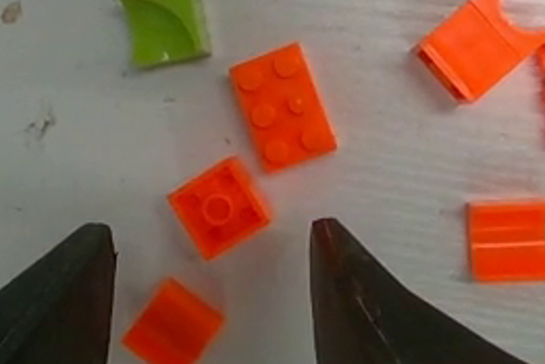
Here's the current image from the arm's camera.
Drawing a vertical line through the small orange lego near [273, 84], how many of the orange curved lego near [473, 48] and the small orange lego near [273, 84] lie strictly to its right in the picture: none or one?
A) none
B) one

B

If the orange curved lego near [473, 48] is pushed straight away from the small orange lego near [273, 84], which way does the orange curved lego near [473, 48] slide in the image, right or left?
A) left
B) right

B

